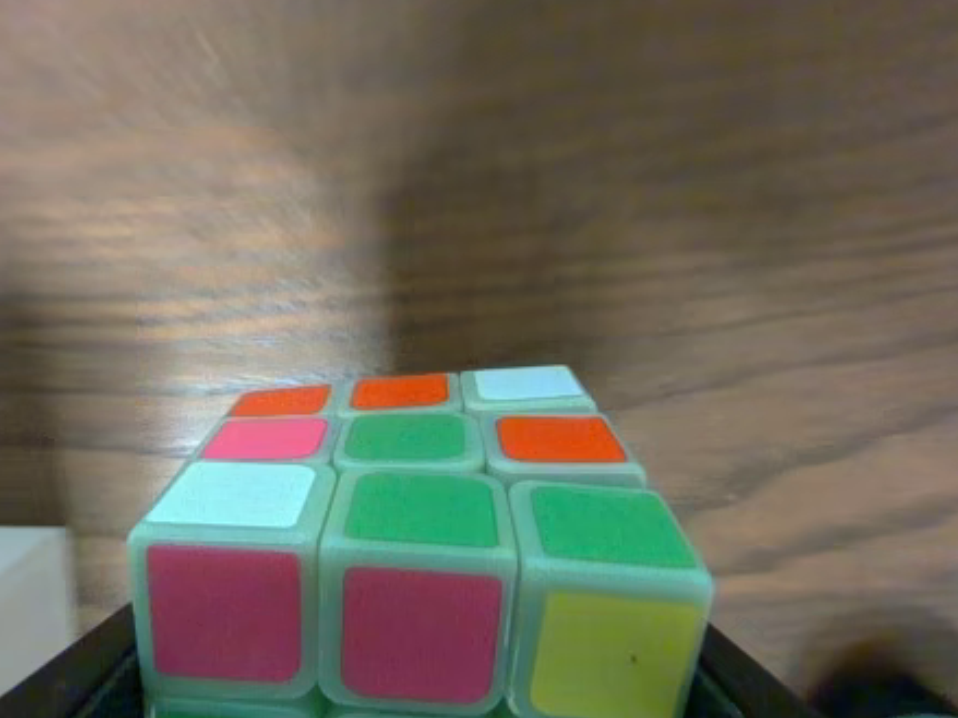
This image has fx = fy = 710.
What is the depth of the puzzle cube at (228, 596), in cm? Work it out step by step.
True size ≈ 2.6 cm
Edges: (224, 697), (234, 463)
Size in pixels = √((234 - 224)² + (697 - 463)²) = 234 px
Distance = focal length × true size / size in pixels = 710 × 2.6 / 234 = 7.9 cm
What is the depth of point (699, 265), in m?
0.172
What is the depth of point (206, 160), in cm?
17.2
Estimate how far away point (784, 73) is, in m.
0.164
